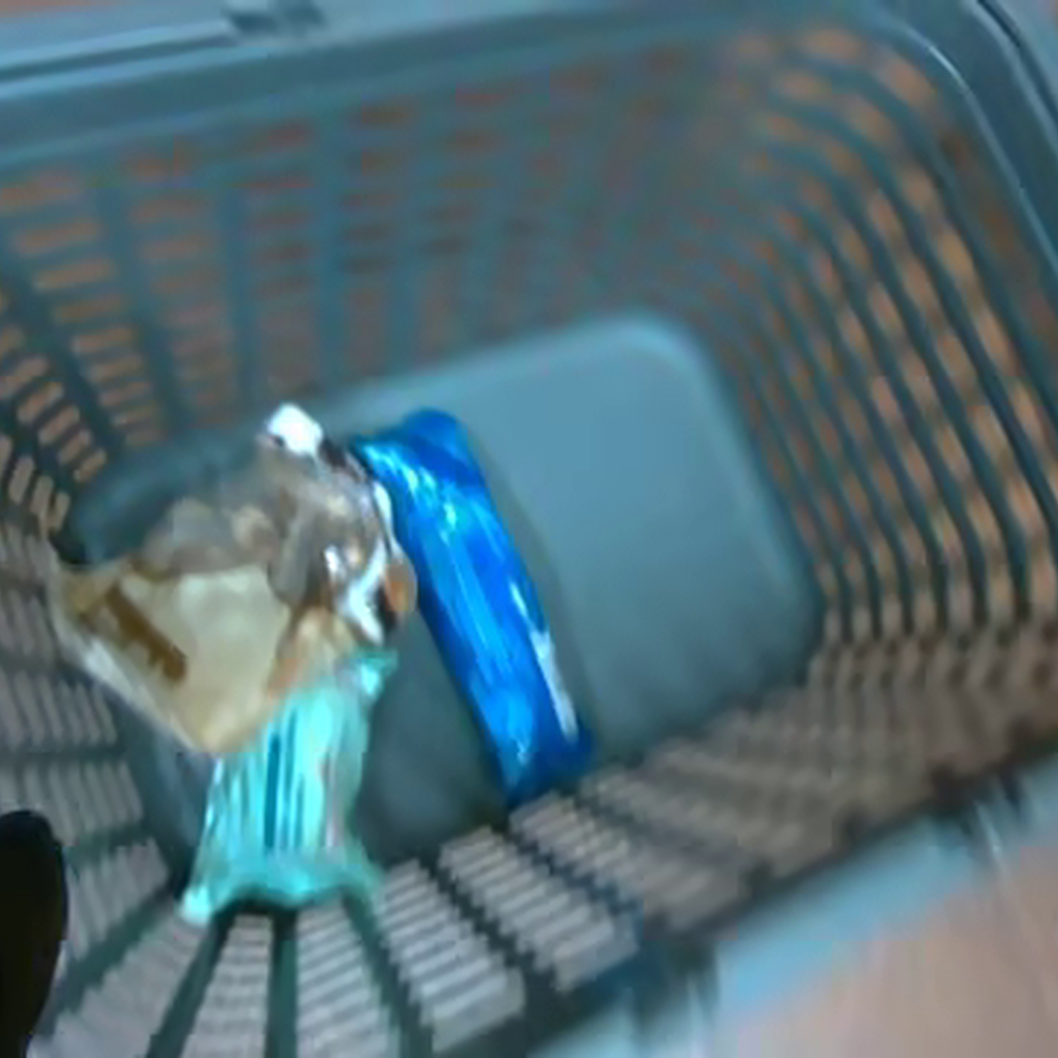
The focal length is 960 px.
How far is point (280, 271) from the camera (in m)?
0.37
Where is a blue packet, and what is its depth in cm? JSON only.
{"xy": [480, 606], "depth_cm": 46.4}
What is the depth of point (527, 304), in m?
0.49
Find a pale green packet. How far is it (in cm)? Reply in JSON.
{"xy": [277, 850], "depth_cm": 41.2}
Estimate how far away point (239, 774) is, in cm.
42.3
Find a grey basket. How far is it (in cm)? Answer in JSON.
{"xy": [747, 245], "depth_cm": 47.7}
